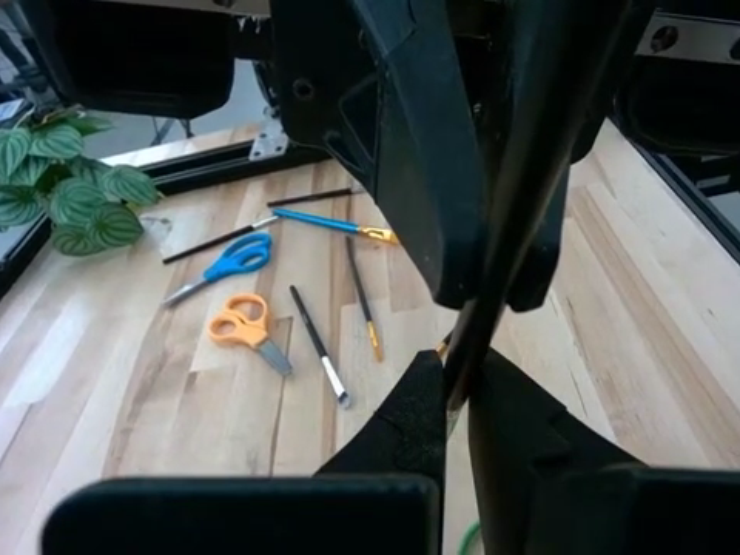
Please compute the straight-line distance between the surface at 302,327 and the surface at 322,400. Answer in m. About 0.082 m.
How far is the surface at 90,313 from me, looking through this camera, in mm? Somewhere near 527 mm.
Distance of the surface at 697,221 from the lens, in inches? That's 16.1 in.
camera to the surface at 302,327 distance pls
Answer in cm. It's 43.4 cm away.
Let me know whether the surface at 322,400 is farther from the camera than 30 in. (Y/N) N.
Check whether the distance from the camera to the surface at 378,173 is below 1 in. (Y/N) N.
